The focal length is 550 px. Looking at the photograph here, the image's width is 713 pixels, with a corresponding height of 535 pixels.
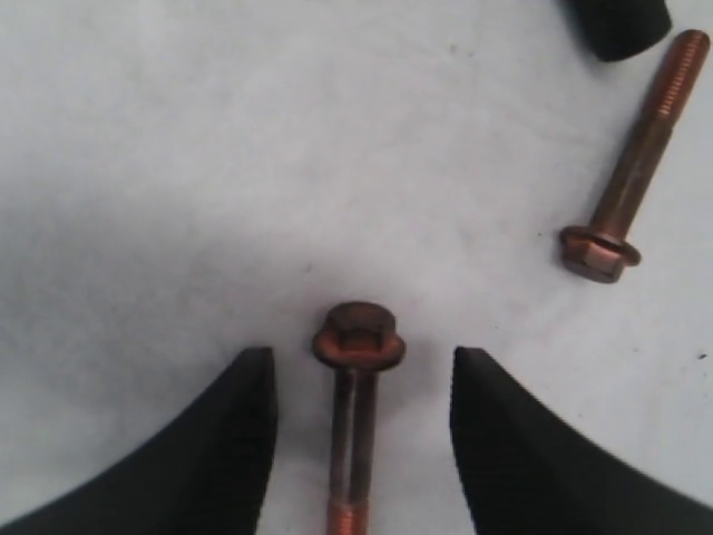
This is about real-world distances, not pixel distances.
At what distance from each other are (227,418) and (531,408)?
0.049 metres

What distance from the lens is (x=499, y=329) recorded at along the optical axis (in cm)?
14.1

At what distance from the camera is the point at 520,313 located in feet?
0.470

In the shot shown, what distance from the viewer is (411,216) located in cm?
12.4

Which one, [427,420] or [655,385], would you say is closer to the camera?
[427,420]

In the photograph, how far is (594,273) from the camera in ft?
0.471

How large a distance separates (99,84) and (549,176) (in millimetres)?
103

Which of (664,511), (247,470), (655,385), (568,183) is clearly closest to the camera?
(664,511)

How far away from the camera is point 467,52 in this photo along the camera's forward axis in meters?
0.122

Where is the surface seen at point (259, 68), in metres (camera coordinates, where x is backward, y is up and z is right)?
(-0.104, 0.033, -0.019)

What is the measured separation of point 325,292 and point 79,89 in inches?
2.34

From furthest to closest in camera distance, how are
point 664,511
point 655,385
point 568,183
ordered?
point 655,385, point 568,183, point 664,511

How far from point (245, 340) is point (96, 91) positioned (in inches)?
2.12

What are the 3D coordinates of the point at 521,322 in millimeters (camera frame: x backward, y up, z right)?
(-144, -21, 43)

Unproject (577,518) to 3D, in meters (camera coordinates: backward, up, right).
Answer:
(-0.061, -0.030, 0.024)

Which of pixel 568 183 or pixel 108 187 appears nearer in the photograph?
pixel 108 187

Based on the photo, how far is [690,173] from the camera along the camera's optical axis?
0.524 feet

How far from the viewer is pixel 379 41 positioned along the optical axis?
0.371 ft

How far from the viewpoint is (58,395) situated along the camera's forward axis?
0.100 m

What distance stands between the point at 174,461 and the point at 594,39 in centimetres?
12.8

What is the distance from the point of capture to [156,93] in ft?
0.320

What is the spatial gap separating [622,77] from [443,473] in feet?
0.365

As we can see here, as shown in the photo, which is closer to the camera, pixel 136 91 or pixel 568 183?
pixel 136 91
